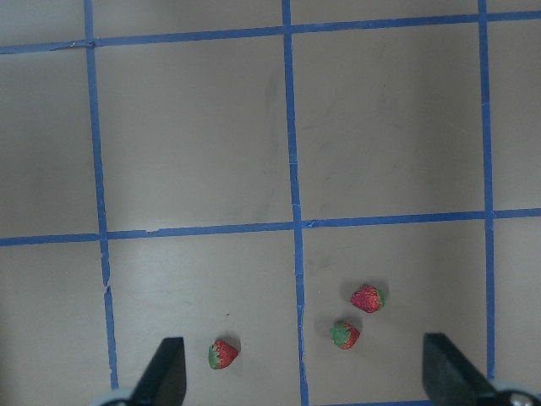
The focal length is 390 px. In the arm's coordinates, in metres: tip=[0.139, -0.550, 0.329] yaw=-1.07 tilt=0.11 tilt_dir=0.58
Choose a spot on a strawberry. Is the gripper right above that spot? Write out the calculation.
Strawberry: pixel (222, 354)
Spot straight below the gripper: (287, 251)
Error right in the image: about -0.082 m
Error up in the image: about -0.120 m
Image right, in the arm's axes = (cos(yaw), sin(yaw)) = (cos(-1.07), sin(-1.07)) = (0.480, -0.877)
Image up, in the arm's axes = (-sin(yaw), cos(yaw)) = (0.877, 0.480)
Move = error right * image right + error up * image up = -0.082 * (0.480, -0.877) + (-0.120) * (0.877, 0.480) = (-0.145, 0.014) m
Target = tip + move = (0.139, -0.550) + (-0.145, 0.014) = (-0.006, -0.536) m
Distance to move = sqrt((-0.145)^2 + 0.014^2) = 0.146 m
Lined up (within 0.02 m)? 0.146 >= 0.02, so no
